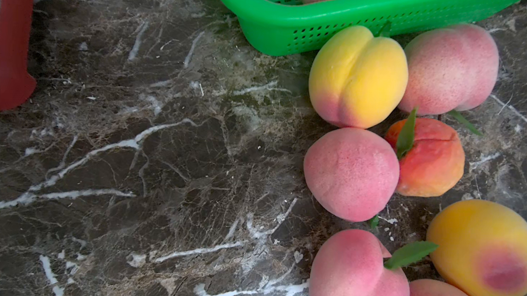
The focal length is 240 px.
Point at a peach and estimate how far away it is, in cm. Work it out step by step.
Pixel: (487, 260)
Endpoints: (460, 288), (511, 210)
Span in pixels = sqrt((511 - 460)**2 + (288 - 210)**2) = 93 px
True span ~ 7.4 cm
Depth = focal length * true span / span in pixels = 240 * 7.4 / 93 = 19.1 cm
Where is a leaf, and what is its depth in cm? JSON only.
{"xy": [413, 252], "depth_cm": 18.1}
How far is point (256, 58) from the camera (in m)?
0.257
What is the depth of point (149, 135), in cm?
23.5
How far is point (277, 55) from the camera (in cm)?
25.1
